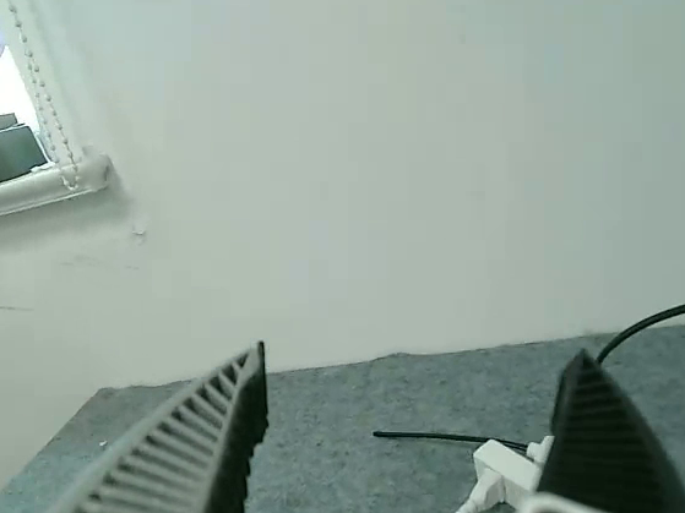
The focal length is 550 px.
**Question:** Which of the pale wall at x=401, y=151 and pixel x=206, y=361 is at the front, depth-wise?
**Answer:** I'd say the pale wall at x=401, y=151.

**Question:** What's the distance to pixel x=103, y=76 from the camera position?
**Answer:** Looks like 51.6 centimeters.

**Question:** Give the 3D distance separating the pale wall at x=401, y=151 and pixel x=173, y=89.
**Answer:** Somewhere around 21.9 centimeters.

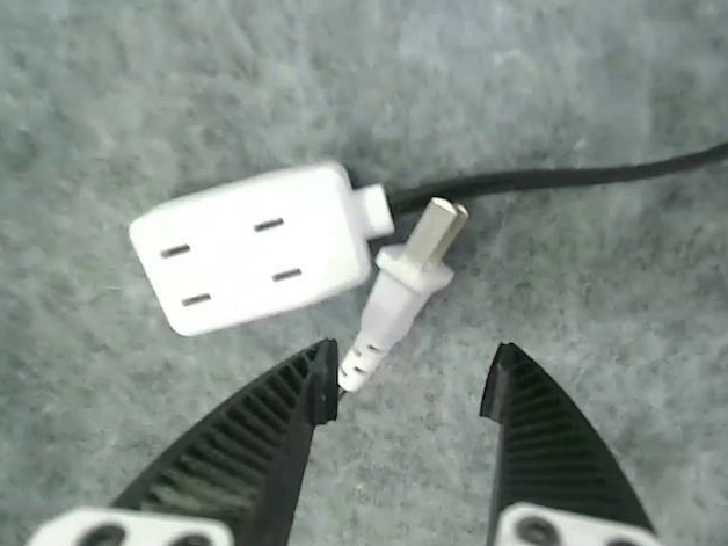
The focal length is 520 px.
**Question:** Which of pixel x=598, y=321 and the white outlet socket at x=244, y=254 is at the front, depth-wise?
**Answer:** I'd say the white outlet socket at x=244, y=254.

**Question:** What's the distance to the loose two-prong plug at x=402, y=299 from the camera position?
**Answer:** Looks like 12.5 centimeters.

**Question:** Give the 3D distance separating the loose two-prong plug at x=402, y=299 and the white outlet socket at x=244, y=254.
**Answer:** Somewhere around 3.8 centimeters.

